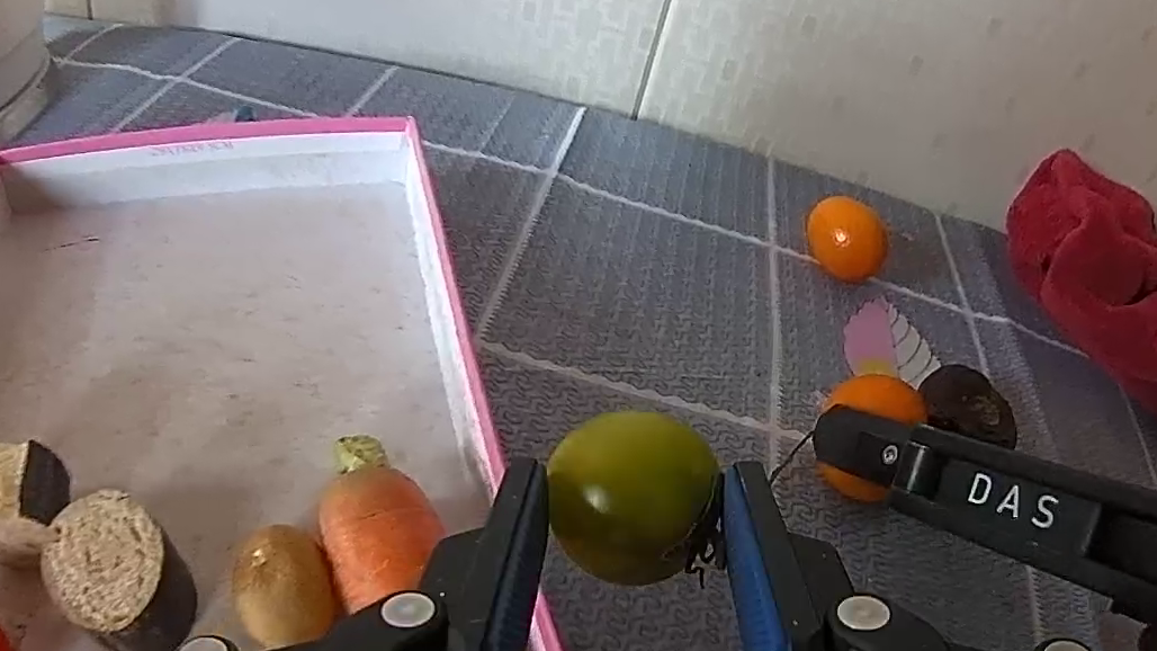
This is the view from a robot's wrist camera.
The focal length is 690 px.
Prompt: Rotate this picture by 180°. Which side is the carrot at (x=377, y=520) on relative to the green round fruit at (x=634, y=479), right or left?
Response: Right

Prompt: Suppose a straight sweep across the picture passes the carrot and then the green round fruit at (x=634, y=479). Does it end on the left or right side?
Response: Right

